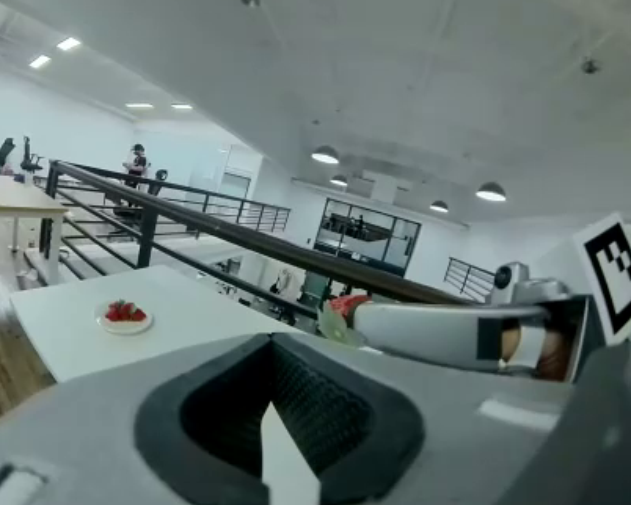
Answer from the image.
the surface at (x=297, y=234) / the surface at (x=63, y=301) distance: 26 feet.
the surface at (x=297, y=234) depth from viewpoint: 27 feet.
nearest to cam (the surface at (x=140, y=38)|the surface at (x=63, y=301)): The surface at (x=63, y=301).
3D dist the surface at (x=267, y=105) to the surface at (x=140, y=38): 10 feet.
camera-to-surface at (x=430, y=74) distance: 10 feet.
straight-line distance the surface at (x=170, y=330) to the surface at (x=182, y=7): 11 feet.
range to the surface at (x=182, y=7): 5 feet.
farther item, the surface at (x=170, y=330) vs the surface at (x=267, y=105): The surface at (x=267, y=105).
